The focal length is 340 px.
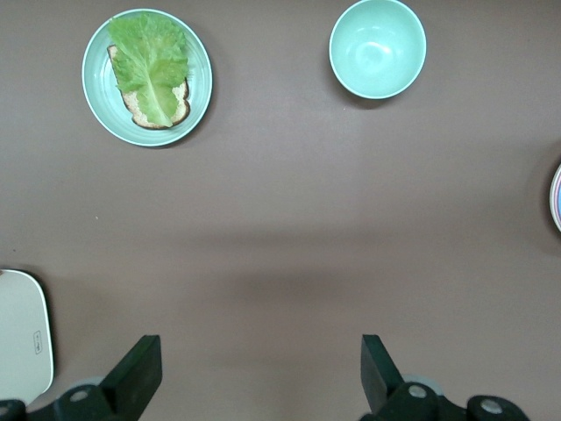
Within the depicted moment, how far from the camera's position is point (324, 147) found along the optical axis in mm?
538

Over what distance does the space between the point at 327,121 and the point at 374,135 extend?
78 millimetres

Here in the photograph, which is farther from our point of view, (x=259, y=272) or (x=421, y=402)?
(x=259, y=272)

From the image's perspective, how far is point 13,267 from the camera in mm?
588

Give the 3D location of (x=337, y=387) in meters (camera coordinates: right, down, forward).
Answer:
(0.097, 0.306, 0.598)

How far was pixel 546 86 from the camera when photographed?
1.686 ft

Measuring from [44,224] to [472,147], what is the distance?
716mm

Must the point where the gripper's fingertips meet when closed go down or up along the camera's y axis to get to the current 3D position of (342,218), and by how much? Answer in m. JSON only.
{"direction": "up", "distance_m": 0.055}

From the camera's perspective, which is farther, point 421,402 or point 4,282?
point 4,282

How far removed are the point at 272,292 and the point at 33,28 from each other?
0.563 metres

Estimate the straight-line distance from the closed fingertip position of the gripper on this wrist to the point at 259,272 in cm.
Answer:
40.8

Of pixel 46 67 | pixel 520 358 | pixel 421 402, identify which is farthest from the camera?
pixel 520 358

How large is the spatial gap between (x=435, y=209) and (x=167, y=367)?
536mm

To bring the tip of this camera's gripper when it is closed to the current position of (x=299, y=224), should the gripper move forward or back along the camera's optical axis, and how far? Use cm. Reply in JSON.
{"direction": "forward", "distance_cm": 39.1}

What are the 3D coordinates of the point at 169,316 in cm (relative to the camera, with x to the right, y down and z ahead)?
(-19.8, 17.7, 59.0)

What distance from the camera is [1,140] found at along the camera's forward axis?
55.4 cm

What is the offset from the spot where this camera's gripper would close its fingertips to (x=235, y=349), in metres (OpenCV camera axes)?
(-0.074, 0.175, 0.430)

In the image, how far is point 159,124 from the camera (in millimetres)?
523

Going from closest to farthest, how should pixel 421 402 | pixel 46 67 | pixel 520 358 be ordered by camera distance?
pixel 421 402 → pixel 46 67 → pixel 520 358

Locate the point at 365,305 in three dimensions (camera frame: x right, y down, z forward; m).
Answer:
(0.140, 0.154, 0.573)

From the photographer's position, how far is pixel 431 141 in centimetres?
53.1

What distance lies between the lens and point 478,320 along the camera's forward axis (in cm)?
57.1

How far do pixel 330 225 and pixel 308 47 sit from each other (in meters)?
0.278

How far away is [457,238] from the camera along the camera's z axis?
55.3 cm

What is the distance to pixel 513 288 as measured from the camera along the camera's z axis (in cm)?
56.2

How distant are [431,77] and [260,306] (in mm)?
457

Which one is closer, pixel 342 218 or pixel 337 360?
pixel 342 218
